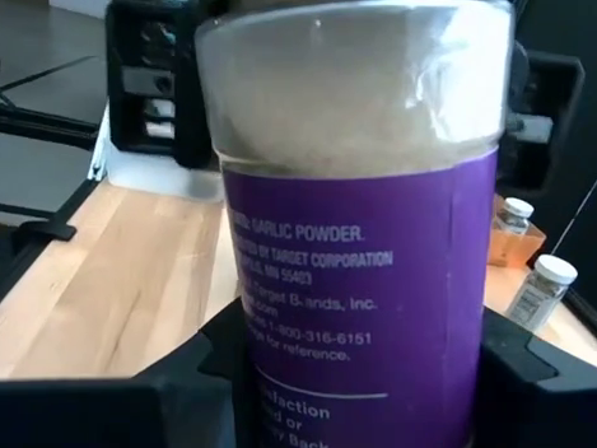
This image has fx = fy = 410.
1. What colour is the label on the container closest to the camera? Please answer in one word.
Purple
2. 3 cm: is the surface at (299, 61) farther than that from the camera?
yes
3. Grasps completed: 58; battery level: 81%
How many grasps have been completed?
A total of 58 grasps have been completed.
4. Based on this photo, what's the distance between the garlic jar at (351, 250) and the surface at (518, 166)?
15.3 cm
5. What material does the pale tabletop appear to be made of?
Light-coloured wood
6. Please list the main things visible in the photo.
Held spice container, black gripper parts, table, small white-capped bottles, orange box
